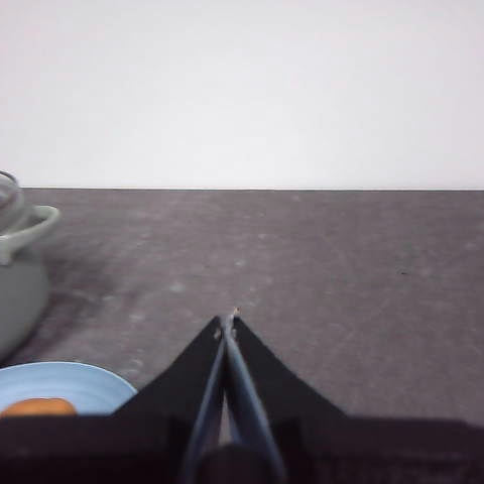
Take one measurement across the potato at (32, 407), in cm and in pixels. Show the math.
Physical span ~ 4.1 cm
Opposite edges: (5, 409), (73, 405)
Span in the image = sqrt((73 - 5)**2 + (409 - 405)**2) = 68 px
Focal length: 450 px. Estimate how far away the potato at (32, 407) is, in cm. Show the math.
Distance from the camera = focal length * physical span / span in the image = 450 * 4.1 / 68 = 27.1 cm
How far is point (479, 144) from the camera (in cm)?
71.1
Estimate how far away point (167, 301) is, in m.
0.48
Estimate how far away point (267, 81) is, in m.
0.73
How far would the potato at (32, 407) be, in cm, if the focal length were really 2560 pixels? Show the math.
Distance from the camera = focal length * physical span / span in the image = 2560 * 4.1 / 68 = 154.4 cm
